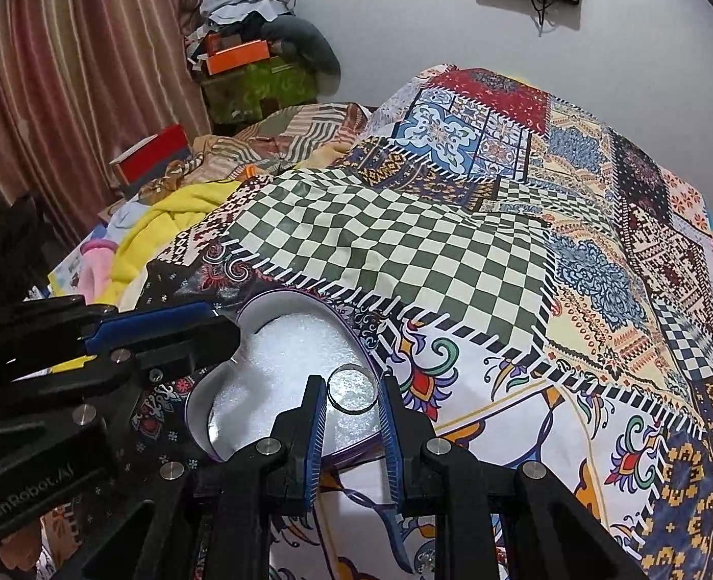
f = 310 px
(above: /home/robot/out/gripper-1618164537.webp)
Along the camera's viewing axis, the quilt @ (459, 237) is 8.4 inches out.
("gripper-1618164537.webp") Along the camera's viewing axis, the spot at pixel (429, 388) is 6.0 inches out.
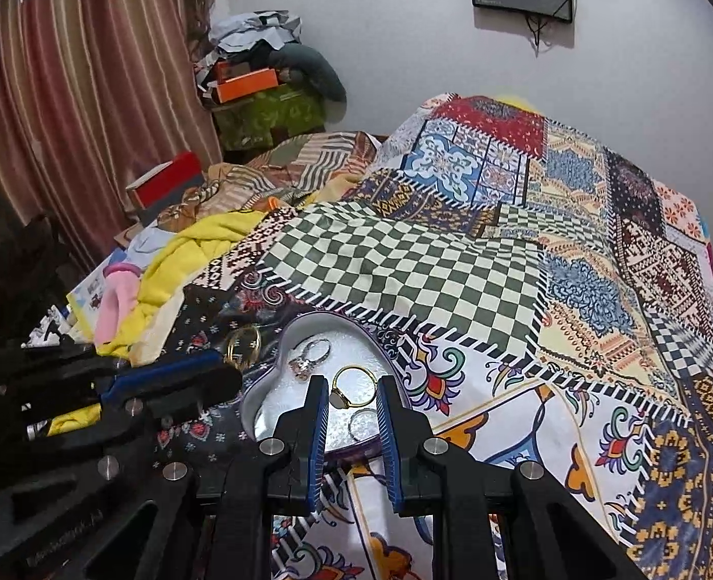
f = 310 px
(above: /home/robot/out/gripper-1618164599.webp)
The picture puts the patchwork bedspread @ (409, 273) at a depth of 9.8 inches.
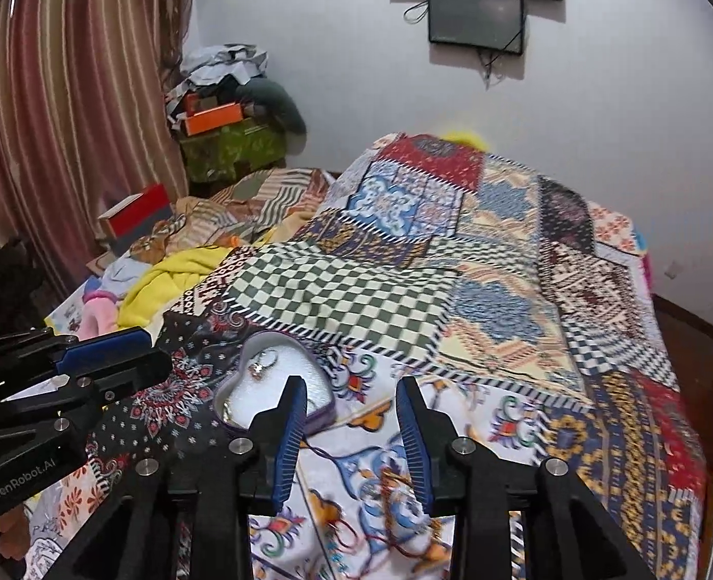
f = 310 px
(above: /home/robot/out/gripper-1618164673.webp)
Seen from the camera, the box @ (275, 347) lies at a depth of 11.0 inches.
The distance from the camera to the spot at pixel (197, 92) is 48.5 inches.
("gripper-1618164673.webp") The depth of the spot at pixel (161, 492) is 2.1 inches.
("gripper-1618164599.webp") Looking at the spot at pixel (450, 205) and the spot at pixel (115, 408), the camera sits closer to the spot at pixel (115, 408).
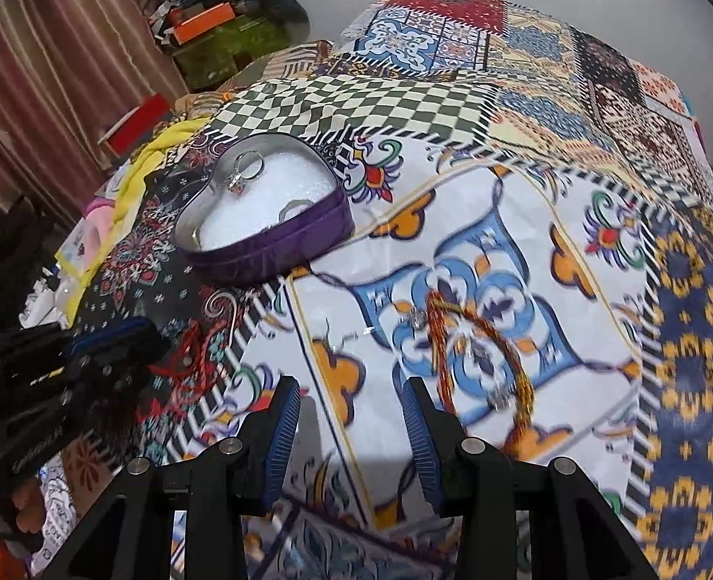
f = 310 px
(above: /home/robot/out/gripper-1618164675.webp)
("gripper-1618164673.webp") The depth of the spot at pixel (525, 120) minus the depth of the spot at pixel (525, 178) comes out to 17.3 inches.
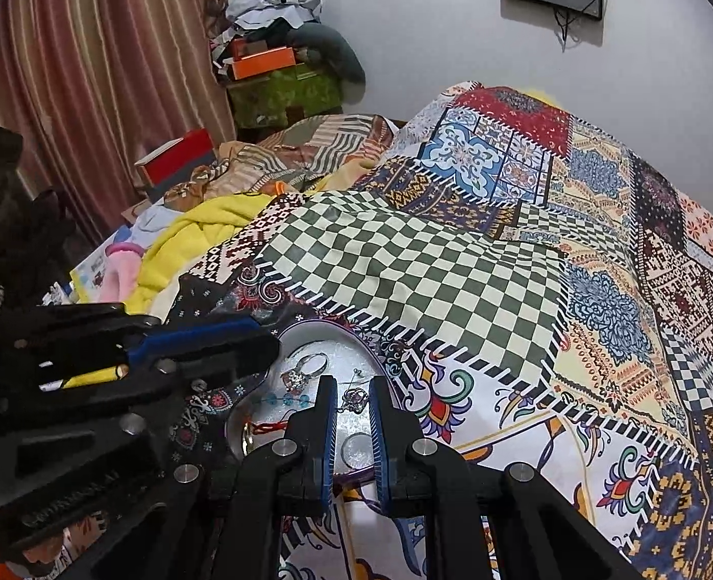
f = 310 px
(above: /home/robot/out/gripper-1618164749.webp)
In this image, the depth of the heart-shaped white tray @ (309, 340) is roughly 7.5 inches.
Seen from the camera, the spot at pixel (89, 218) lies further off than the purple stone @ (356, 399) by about 38.2 inches.
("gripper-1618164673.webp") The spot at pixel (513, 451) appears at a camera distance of 8.1 inches.
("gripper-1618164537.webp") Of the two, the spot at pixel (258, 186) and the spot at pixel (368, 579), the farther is the spot at pixel (258, 186).
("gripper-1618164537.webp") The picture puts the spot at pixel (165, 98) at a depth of 46.8 inches.
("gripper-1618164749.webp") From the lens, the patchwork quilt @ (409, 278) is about 9.0 inches away.
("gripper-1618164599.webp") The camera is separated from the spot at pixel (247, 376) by 8.5 inches.
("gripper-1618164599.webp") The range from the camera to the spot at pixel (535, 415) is 6.2 inches.
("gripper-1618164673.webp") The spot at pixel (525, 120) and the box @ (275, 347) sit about 54.4 inches from each other.
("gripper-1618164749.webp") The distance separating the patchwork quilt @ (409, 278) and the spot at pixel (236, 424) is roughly 6.0 inches.
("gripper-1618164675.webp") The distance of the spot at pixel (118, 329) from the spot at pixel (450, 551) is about 7.5 inches.
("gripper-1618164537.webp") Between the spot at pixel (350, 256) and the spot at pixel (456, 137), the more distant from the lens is the spot at pixel (456, 137).
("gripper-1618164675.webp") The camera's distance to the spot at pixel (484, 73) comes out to 14.3 inches.
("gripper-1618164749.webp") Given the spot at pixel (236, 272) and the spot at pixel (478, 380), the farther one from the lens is the spot at pixel (236, 272).
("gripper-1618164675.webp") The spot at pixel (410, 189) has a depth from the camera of 6.5 inches.
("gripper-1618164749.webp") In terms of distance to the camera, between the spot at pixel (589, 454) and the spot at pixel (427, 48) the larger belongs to the spot at pixel (427, 48).
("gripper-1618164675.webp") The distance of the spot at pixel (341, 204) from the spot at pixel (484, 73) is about 15.9 inches.
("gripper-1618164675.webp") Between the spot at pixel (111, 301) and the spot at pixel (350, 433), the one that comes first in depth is the spot at pixel (350, 433).
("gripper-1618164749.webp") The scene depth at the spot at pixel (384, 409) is 3.8 inches.
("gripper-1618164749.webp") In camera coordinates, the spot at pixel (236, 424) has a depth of 6.1 inches.
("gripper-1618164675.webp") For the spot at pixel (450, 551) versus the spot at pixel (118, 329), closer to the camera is the spot at pixel (450, 551).
